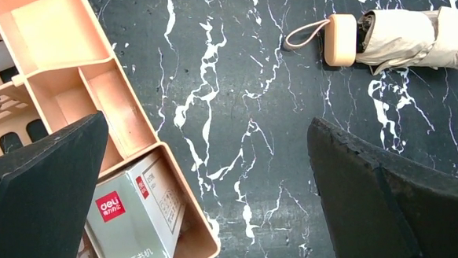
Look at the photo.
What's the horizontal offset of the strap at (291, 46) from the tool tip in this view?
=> 86 millimetres right
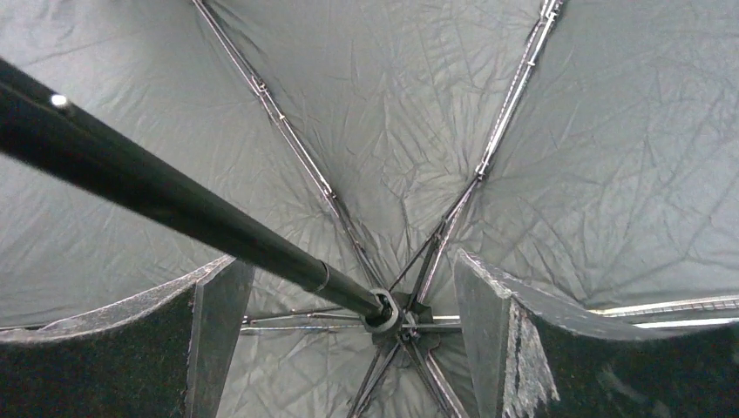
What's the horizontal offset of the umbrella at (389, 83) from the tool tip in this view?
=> 25 millimetres right
